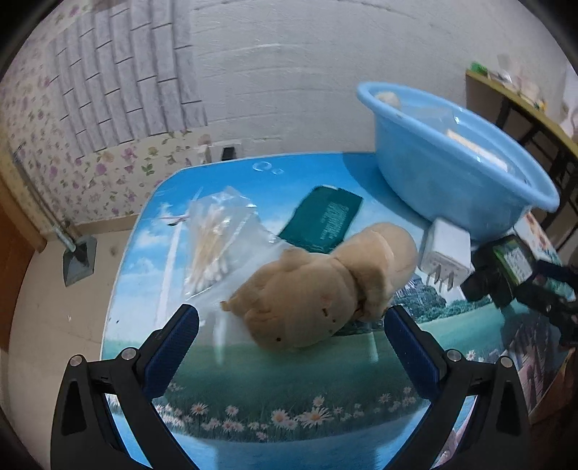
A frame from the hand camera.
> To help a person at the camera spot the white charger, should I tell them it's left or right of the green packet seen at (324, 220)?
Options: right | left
right
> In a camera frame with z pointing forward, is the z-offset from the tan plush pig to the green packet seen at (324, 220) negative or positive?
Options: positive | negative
positive
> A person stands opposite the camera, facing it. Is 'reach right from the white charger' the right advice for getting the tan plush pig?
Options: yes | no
yes
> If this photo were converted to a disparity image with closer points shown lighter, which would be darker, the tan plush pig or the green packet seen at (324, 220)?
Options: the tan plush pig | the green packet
the green packet
